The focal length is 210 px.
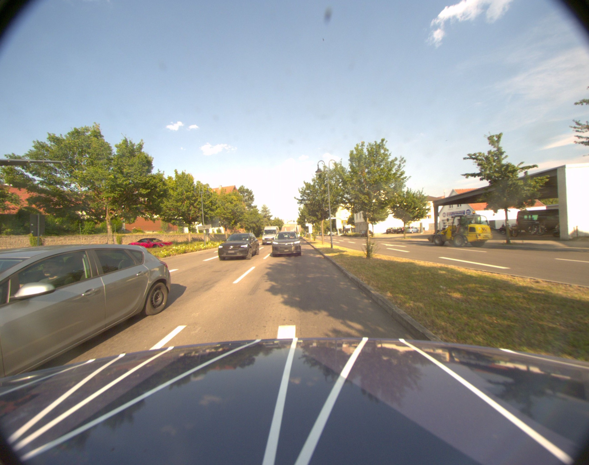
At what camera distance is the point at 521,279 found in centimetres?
600

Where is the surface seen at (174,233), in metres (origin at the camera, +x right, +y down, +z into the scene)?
(-20.47, -0.22, 34.97)

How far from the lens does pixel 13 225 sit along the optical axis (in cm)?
1809

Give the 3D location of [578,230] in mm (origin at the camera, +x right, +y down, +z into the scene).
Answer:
(19482, -325, 14223)

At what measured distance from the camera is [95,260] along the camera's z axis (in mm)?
3174

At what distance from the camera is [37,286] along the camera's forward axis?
8.40ft

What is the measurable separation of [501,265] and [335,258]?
270 inches

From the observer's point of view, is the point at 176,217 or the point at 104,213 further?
the point at 176,217

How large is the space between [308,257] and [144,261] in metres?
9.76

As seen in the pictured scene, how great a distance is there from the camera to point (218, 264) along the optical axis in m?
11.6

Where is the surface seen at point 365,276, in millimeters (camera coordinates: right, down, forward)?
(2267, 1352, 6684)

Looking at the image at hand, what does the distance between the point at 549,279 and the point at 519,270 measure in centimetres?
150

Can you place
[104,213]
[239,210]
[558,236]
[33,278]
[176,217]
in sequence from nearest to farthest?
[33,278], [104,213], [558,236], [176,217], [239,210]

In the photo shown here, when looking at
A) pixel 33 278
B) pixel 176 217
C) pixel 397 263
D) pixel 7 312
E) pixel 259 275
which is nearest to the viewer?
pixel 7 312

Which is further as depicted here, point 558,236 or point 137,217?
point 558,236

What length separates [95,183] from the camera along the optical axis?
10.9 meters

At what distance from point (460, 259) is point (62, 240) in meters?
32.4

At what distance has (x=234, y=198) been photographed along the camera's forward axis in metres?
32.1

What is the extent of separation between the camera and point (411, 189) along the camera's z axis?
27572 mm

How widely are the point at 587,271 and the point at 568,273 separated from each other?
2.46 feet

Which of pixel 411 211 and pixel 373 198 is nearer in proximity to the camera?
pixel 373 198

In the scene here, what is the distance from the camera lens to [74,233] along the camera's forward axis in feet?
73.2

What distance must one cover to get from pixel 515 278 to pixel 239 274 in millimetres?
9169
